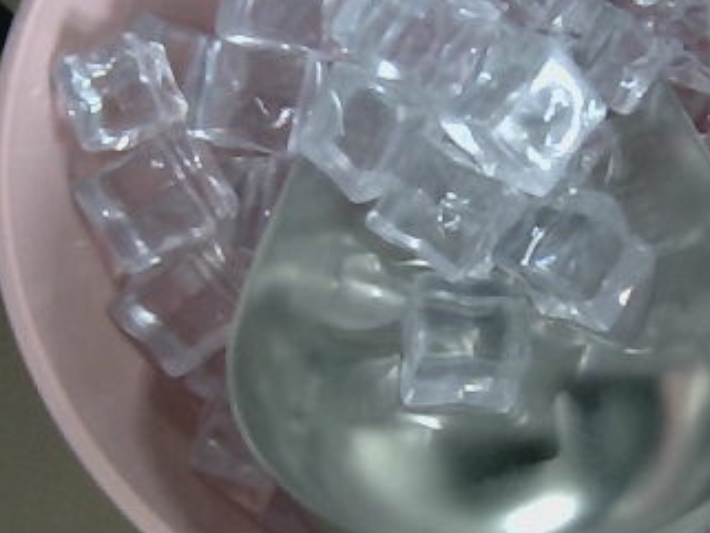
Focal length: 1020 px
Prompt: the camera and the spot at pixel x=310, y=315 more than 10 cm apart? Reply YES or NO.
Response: YES.

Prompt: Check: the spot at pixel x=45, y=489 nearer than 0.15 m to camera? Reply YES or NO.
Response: NO.

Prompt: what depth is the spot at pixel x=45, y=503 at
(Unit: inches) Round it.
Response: 11

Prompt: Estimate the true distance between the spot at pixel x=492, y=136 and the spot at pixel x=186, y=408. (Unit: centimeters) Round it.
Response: 9

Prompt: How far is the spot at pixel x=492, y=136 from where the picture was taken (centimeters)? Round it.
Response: 19

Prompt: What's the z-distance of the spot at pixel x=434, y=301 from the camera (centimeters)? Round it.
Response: 17

